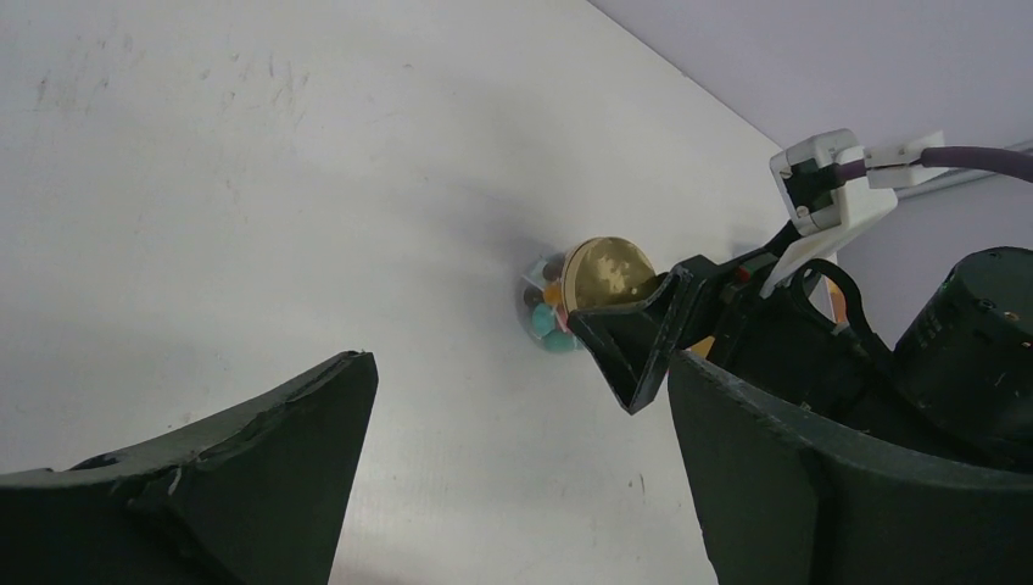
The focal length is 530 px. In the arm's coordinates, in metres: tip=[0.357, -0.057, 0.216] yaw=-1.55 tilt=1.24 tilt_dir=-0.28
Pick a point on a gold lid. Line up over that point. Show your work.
Gold lid: at (608, 277)
Going straight down, the gripper lands at: (291, 398)
Offset right in the picture: about 0.174 m
Offset up in the picture: about 0.086 m
Picture right, in the arm's axes = (cos(yaw), sin(yaw)) = (cos(-1.55), sin(-1.55)) = (0.021, -1.000)
Picture up, in the arm's axes = (-sin(yaw), cos(yaw)) = (1.000, 0.021)
Move = offset right * picture right + offset up * picture up = 0.174 * (0.021, -1.000) + 0.086 * (1.000, 0.021) = (0.090, -0.172) m
Target = tip + move = (0.357, -0.057) + (0.090, -0.172) = (0.447, -0.229) m
Distance to move = sqrt(0.090^2 + (-0.172)^2) = 0.194 m
Already lined up (within 0.02 m)? 0.194 >= 0.02, so no
